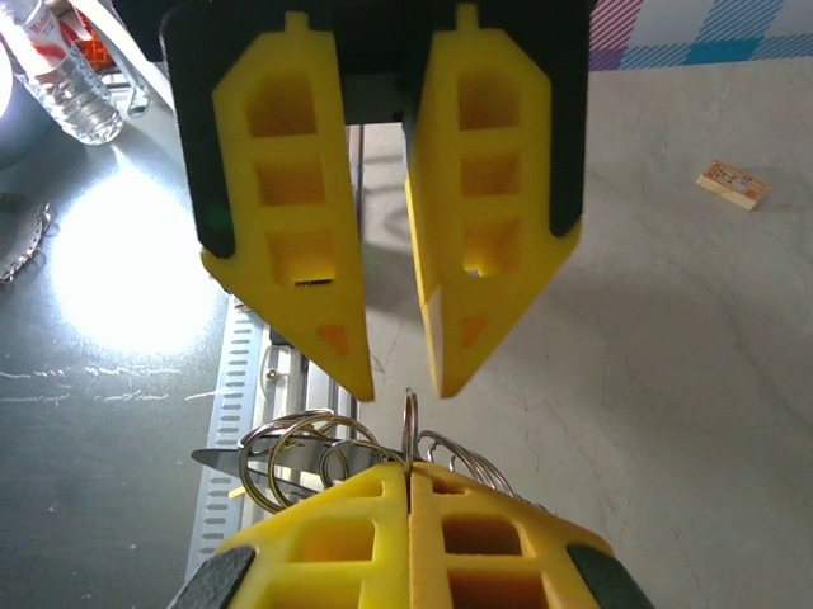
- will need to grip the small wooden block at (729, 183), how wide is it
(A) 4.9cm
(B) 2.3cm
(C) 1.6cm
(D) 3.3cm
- (D) 3.3cm
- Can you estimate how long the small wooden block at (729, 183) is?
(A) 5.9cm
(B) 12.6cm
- (A) 5.9cm
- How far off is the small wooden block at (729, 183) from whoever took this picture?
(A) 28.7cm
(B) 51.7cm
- (B) 51.7cm
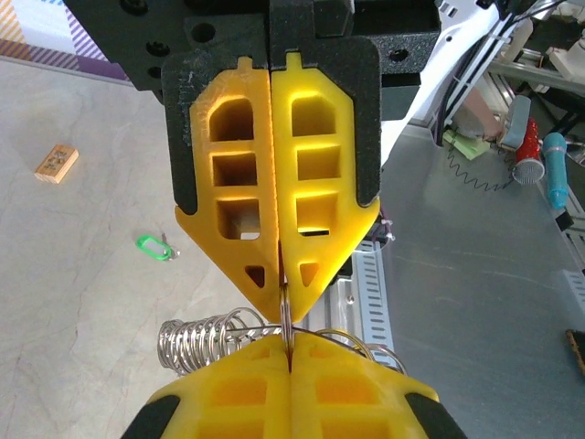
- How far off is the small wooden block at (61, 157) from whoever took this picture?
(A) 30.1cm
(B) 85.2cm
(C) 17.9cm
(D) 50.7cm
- (D) 50.7cm
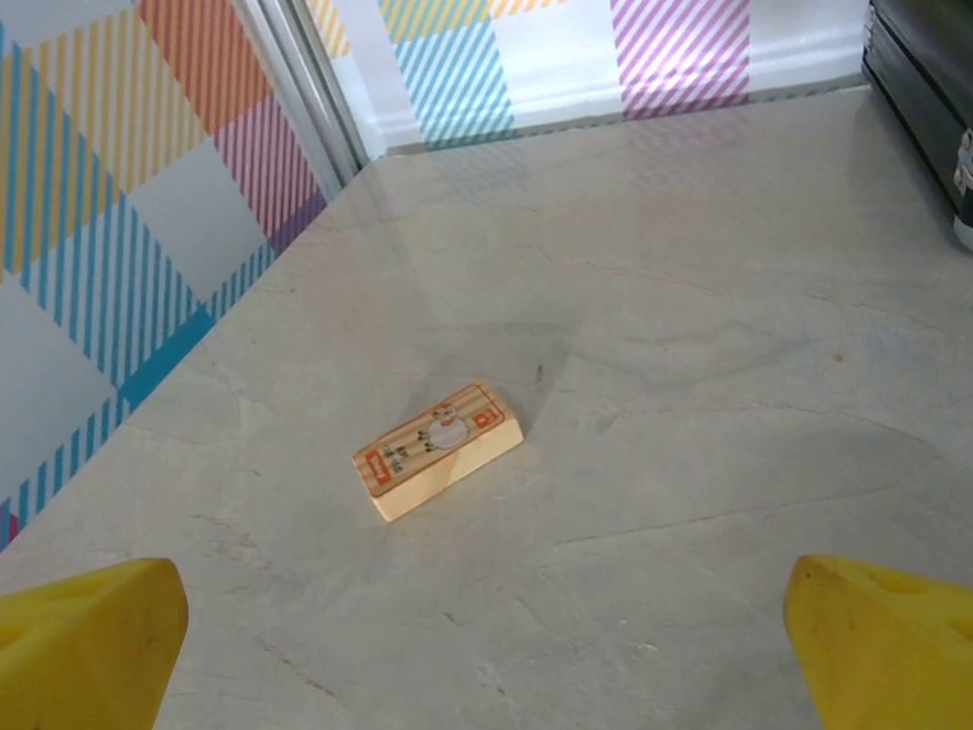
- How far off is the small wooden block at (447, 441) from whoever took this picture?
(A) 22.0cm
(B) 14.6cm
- (A) 22.0cm
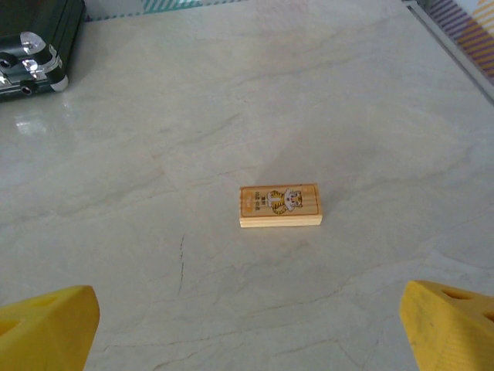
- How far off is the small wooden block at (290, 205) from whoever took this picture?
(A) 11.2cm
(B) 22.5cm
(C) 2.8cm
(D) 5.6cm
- (B) 22.5cm
